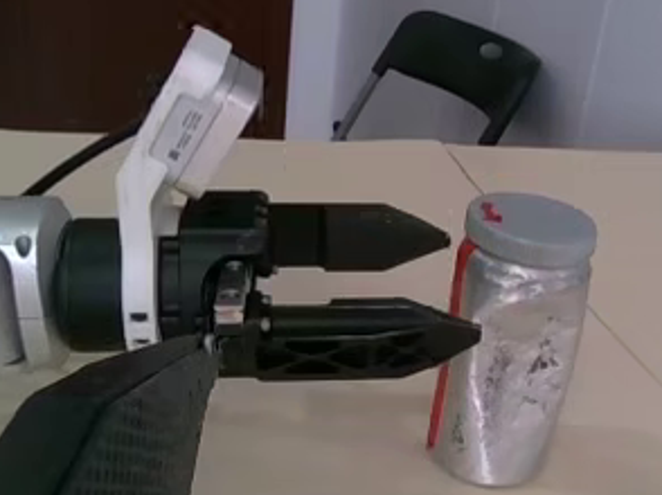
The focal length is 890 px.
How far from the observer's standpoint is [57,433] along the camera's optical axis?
0.074 meters

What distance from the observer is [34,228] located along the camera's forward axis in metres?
0.287

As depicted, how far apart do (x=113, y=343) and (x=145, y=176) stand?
0.192 feet

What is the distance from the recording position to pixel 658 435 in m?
0.387

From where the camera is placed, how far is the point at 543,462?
0.352m

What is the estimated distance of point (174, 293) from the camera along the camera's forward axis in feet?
0.932

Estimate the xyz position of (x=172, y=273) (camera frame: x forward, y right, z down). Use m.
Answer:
(0.284, -0.049, 0.008)

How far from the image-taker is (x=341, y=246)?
1.092 ft

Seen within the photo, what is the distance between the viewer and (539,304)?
12.19 inches

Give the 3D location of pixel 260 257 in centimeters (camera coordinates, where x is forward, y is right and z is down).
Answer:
(29.0, -2.2, 0.3)

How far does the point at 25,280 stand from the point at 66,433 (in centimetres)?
22.3

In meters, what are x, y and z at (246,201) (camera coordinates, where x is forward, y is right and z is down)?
(0.302, -0.028, -0.016)

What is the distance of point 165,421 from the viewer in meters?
0.087

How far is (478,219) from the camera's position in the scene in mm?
312
